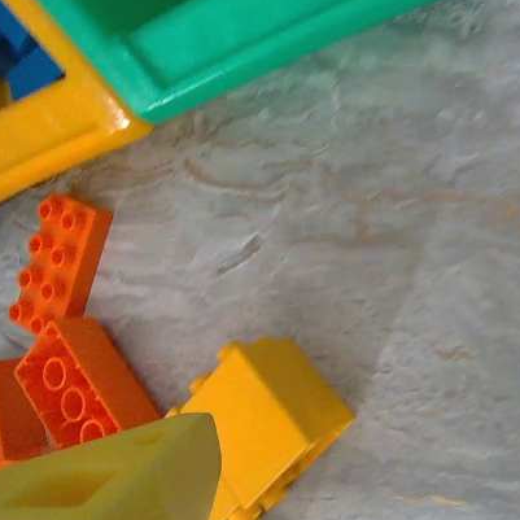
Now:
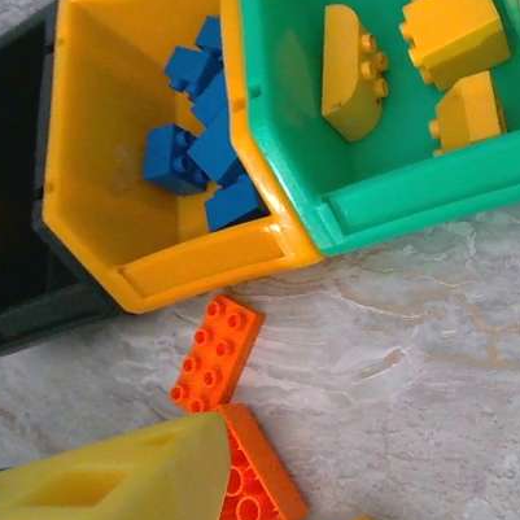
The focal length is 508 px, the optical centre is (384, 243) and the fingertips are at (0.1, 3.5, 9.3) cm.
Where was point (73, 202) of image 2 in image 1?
out of view
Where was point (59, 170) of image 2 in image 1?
out of view
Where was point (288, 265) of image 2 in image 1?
[108, 141]
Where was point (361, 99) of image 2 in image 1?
out of view
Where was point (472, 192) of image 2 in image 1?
[308, 13]
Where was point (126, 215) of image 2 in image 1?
out of view
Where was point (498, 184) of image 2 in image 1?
out of view
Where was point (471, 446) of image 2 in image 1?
[341, 341]
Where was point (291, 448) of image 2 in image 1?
[149, 363]
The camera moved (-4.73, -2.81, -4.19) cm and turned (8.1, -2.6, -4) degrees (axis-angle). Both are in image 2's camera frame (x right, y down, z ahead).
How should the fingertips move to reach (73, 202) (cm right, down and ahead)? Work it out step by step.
Same point in image 1: out of view, so can't triangulate
Depth: about 24.8 cm
Right of the camera: about -15.4 cm
Down from the camera: about -2.0 cm
From the fingertips = (right, down, depth) - fingertips = (-15.4, -2.0, 24.8) - (0.1, 3.5, 9.3) = (-15.5, -5.5, 15.5) cm
Between the fingers? no
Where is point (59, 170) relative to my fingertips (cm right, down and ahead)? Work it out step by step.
Same point in image 1: out of view, so can't triangulate
Depth: about 24.6 cm
Right of the camera: about -15.9 cm
Down from the camera: about -3.6 cm
From the fingertips = (right, down, depth) - fingertips = (-15.9, -3.6, 24.6) - (0.1, 3.5, 9.3) = (-16.0, -7.1, 15.3) cm
Between the fingers? no
